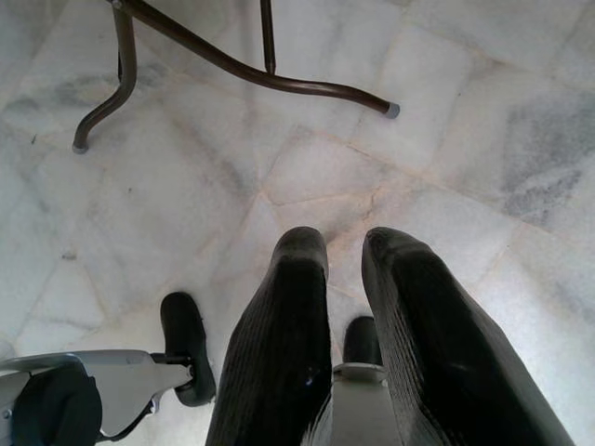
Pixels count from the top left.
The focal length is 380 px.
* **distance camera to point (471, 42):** 0.69 metres
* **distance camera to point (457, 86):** 0.68 metres
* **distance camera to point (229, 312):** 0.67 metres
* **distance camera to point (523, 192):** 0.63 metres
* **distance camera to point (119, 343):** 0.70 metres
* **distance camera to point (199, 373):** 0.63 metres
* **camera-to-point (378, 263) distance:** 0.08 metres
